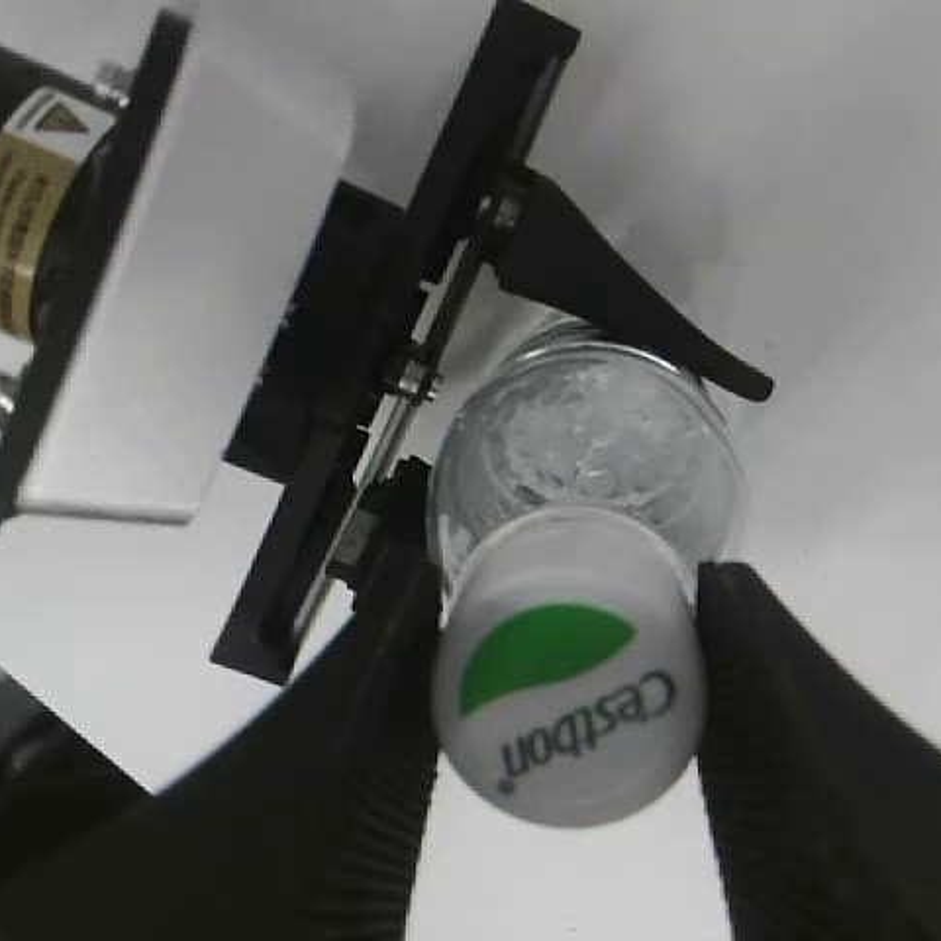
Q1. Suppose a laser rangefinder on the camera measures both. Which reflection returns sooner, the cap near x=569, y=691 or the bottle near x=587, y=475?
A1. the cap

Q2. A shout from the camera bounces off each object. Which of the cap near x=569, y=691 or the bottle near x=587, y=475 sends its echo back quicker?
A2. the cap

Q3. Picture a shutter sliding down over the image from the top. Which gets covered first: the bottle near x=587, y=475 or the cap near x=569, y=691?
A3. the bottle

